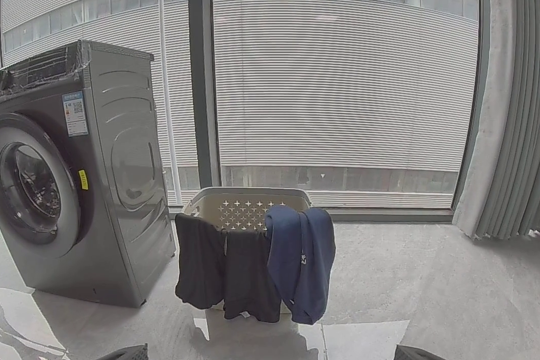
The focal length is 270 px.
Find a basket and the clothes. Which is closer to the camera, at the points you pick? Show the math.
Basket: at (244, 206), depth ≈ 93.8 cm
Clothes: at (254, 267), depth ≈ 70.6 cm
Depths: 70.6 < 93.8
Answer: clothes
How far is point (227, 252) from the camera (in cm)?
70.2
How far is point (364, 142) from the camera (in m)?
1.337
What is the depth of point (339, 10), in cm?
105.4
